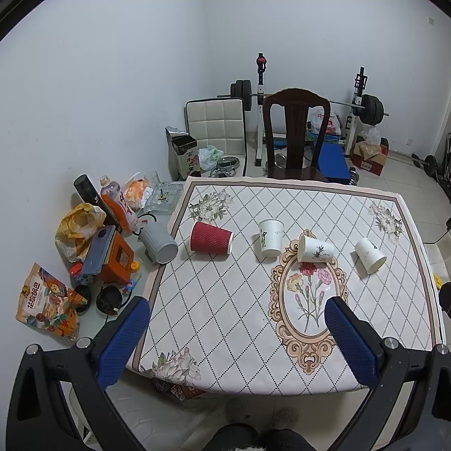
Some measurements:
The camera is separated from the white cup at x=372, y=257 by 495 millimeters.
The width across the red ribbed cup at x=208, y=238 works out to 75 millimeters.
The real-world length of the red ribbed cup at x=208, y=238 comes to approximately 110 millimeters.
